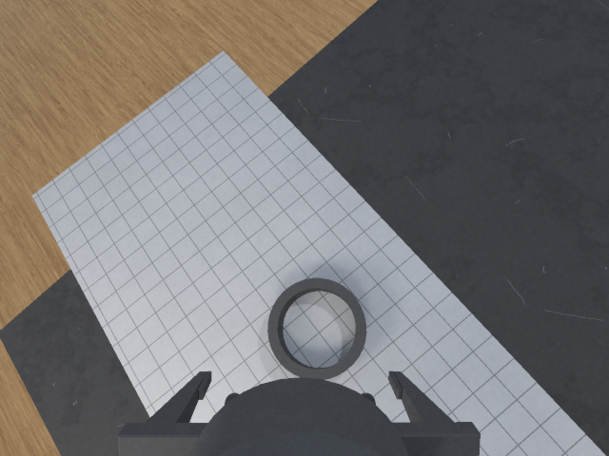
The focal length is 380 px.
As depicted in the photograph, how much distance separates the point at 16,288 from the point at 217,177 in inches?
57.38

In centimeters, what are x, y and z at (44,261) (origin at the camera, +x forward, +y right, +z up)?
(149.7, -101.2, -13.1)

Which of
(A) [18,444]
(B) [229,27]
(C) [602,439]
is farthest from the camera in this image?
(B) [229,27]

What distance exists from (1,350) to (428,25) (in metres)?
1.726

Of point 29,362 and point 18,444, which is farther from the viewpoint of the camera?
point 18,444

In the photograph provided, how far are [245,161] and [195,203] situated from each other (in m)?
0.079

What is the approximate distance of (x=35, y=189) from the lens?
160.8 cm

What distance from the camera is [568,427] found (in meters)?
0.333

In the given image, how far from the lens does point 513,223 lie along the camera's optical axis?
392mm

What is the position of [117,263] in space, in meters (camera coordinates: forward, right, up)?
(0.455, -0.221, -0.042)

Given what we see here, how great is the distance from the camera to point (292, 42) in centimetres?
161.1

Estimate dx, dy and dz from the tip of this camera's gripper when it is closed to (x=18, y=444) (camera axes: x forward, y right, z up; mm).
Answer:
(1148, -964, -673)

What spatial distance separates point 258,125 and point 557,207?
1.123 ft

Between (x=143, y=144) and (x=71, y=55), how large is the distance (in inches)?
67.97

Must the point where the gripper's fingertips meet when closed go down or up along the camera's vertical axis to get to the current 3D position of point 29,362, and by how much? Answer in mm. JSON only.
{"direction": "down", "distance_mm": 94}

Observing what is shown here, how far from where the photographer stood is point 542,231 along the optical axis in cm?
38.5

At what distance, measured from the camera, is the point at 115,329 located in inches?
16.95

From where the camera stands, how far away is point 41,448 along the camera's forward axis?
1.283 m

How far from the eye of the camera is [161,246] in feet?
1.482

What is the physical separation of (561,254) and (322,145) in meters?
0.273

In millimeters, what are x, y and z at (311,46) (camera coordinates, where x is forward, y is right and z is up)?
(1588, 29, 752)

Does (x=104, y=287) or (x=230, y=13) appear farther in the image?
(x=230, y=13)

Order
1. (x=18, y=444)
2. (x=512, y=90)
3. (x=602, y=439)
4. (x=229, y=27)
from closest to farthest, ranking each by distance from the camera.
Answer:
(x=602, y=439) < (x=512, y=90) < (x=18, y=444) < (x=229, y=27)

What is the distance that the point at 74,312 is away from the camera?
446 millimetres

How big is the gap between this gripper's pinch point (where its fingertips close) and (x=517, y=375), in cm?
29.0

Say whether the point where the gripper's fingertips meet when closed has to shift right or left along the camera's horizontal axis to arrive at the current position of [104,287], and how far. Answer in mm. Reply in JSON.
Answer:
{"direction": "left", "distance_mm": 232}
